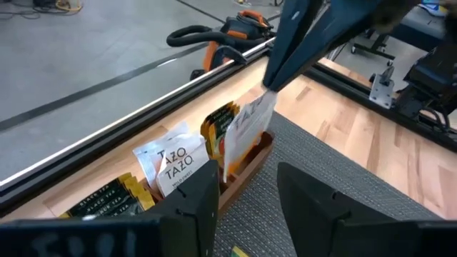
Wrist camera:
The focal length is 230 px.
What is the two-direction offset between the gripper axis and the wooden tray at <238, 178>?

left: 1 millimeter and down: 86 millimeters

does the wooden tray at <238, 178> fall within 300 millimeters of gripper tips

yes

